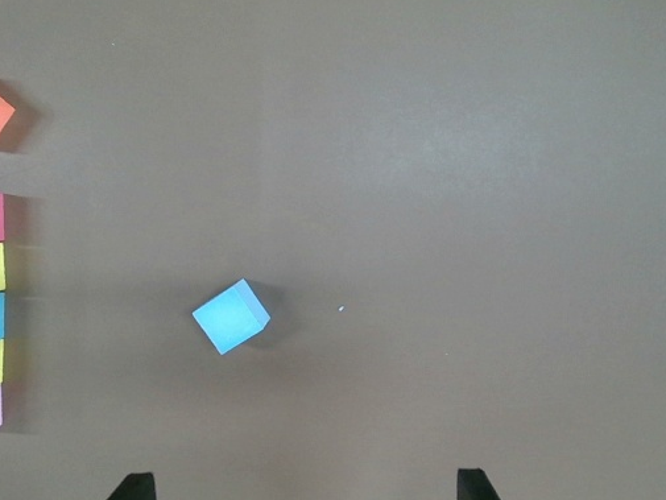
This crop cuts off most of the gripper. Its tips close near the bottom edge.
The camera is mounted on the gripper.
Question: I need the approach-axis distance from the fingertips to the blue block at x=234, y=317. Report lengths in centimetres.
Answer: 42.4cm

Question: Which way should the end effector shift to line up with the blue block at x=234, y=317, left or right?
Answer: left

